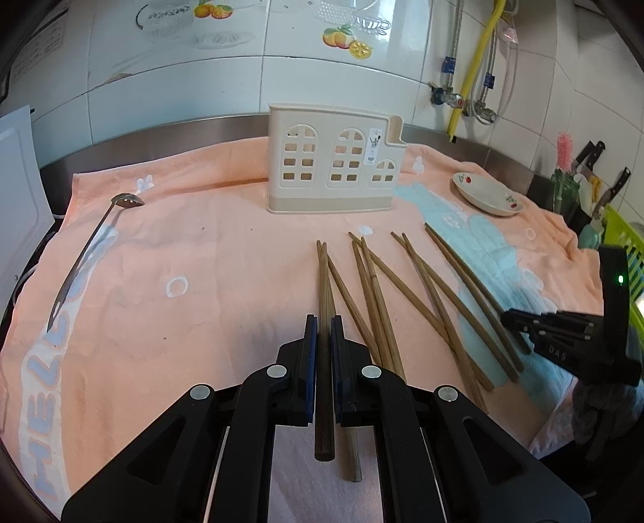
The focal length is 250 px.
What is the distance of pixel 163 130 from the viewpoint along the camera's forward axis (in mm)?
301

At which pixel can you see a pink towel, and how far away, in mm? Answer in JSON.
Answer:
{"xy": [201, 257], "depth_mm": 241}

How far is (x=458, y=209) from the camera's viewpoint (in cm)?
42.6

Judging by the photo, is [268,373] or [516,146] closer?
[268,373]

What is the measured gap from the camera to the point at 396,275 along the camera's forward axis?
252 millimetres

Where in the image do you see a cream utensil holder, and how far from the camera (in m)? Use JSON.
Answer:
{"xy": [334, 161], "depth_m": 0.293}

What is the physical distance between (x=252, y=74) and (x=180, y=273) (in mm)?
337

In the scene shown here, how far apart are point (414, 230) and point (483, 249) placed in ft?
0.390

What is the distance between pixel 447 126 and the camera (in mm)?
498

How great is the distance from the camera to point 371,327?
204 mm

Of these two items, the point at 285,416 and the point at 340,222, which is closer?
the point at 285,416

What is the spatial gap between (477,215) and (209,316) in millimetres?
484

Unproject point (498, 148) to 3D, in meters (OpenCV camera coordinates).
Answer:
(0.515, -0.332, 0.546)

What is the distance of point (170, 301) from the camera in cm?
19.3

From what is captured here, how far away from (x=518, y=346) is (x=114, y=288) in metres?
0.423

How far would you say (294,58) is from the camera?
31.6cm

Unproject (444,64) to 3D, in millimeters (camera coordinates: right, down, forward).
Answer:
(262, -431, 368)

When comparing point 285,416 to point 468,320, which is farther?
point 468,320

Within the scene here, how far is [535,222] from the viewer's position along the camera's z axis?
0.393 m

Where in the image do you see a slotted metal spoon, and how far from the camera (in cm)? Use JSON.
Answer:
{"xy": [126, 200], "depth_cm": 26.7}
